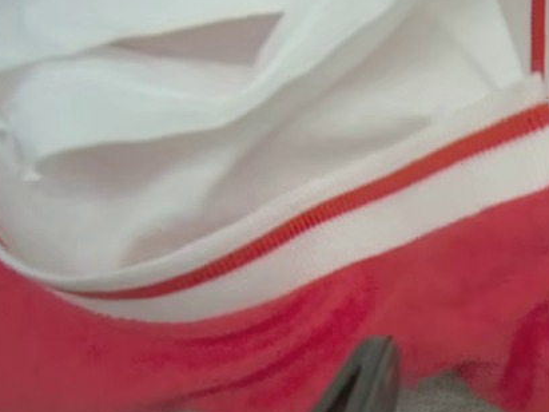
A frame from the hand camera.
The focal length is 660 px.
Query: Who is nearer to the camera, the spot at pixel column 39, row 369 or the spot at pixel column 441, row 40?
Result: The spot at pixel column 441, row 40.
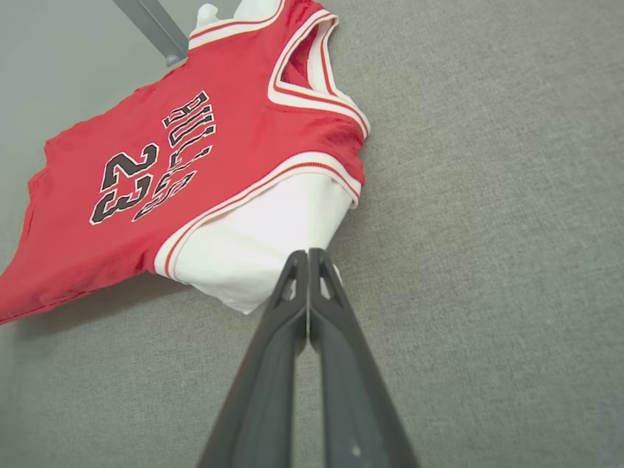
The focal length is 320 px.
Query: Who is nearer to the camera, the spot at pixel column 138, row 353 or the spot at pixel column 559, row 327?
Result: The spot at pixel column 559, row 327.
